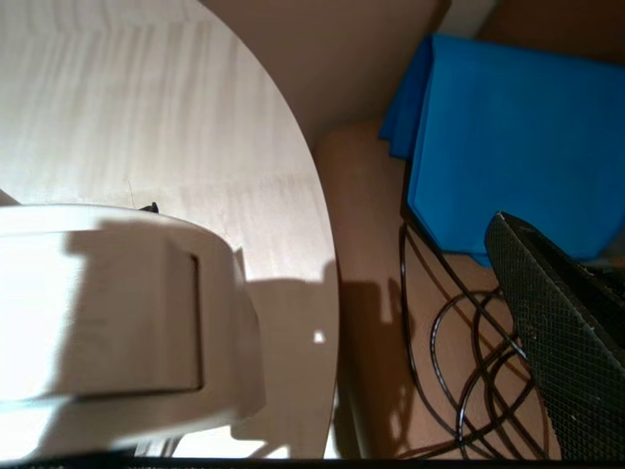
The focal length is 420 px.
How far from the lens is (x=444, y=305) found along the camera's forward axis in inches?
21.14

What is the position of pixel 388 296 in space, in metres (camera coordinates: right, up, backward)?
(0.096, -0.079, -0.538)

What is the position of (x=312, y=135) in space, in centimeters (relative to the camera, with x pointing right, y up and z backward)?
(-0.2, 16.0, -67.7)

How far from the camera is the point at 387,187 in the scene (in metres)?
0.598

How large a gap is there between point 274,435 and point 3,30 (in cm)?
31.5

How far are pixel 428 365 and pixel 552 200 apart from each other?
9.73 inches

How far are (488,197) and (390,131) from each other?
0.593 feet

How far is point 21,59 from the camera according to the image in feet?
0.882

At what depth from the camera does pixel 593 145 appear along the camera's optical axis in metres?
0.510

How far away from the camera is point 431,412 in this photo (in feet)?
1.606

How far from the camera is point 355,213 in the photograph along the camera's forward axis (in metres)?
0.578

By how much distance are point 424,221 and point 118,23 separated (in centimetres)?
35.1

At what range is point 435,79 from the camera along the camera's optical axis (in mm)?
459

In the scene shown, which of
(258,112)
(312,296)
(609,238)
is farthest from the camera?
(609,238)

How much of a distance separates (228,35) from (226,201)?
0.421ft

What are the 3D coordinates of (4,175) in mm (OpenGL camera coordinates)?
(-181, 35, -237)

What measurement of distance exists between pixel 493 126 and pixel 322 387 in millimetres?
391

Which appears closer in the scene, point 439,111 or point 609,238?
point 439,111

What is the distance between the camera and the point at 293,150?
0.254 meters

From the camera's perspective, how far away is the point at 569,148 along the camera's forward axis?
0.504 m

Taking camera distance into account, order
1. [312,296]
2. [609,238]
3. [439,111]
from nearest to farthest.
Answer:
[312,296] < [439,111] < [609,238]

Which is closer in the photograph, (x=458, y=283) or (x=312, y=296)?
(x=312, y=296)
